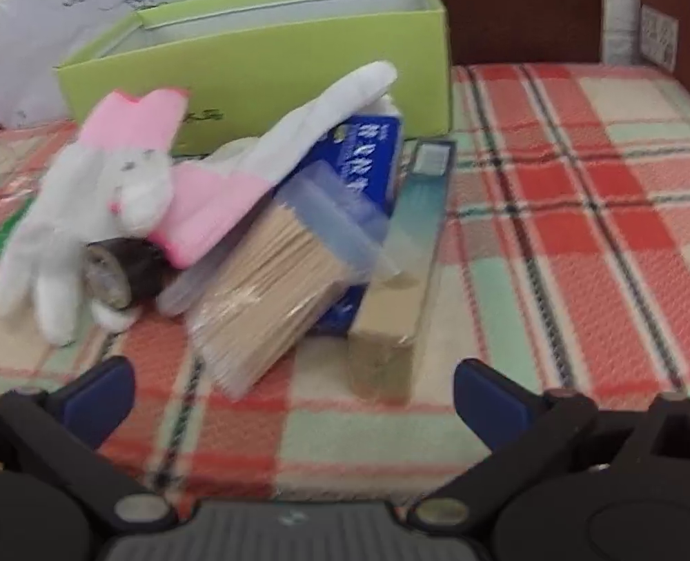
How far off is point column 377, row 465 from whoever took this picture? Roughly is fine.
About 7 inches.

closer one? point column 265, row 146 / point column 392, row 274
Point column 392, row 274.

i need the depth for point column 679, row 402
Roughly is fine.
About 3 inches.

